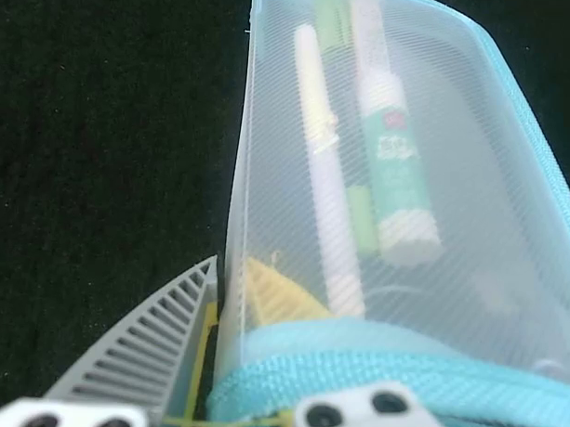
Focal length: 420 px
> What distance is there between the point at (10, 383) and the point at (43, 127)? Give it in centimetres. No need to be exact. Reply in plain English.
Around 12cm, point to point.
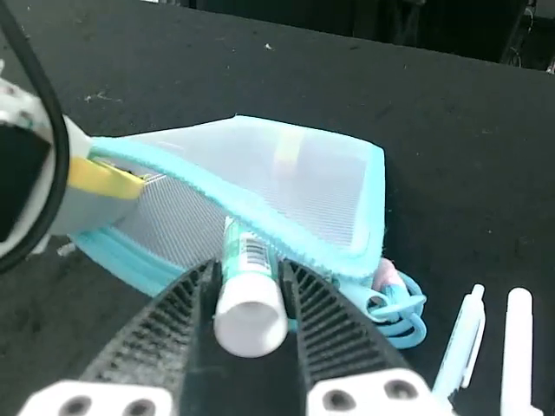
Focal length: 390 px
> What distance is there between the white cap at pixel (249, 299) and the point at (495, 265)? Give it in centimetres. No need to be exact. Reply in plain English.
Around 20cm, point to point.
